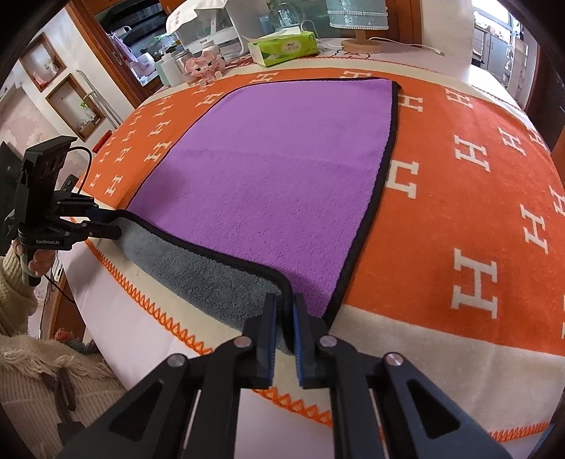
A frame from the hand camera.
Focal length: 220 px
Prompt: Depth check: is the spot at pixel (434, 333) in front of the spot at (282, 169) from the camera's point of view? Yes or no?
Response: Yes

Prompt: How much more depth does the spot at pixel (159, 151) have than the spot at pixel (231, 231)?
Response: About 11.9 cm

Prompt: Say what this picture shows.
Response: A gripper is holding the folded edge of a mat on a table covered with a patterned cloth, while a hand holds another device at the left.

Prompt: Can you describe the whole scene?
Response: A dark-edged mat lies on a table with an orange and cream cloth, and its near edge is folded over to show a grey underside. A black gripper reaches in from the bottom of the view, and another hand-held device grips the mat at the left. A lamp and a few household items stand at the far end of the table.

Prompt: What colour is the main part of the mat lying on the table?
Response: Purple

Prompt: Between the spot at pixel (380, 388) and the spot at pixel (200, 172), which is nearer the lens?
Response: The spot at pixel (380, 388)

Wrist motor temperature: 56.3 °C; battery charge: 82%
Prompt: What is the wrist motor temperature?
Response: 56.3 °C

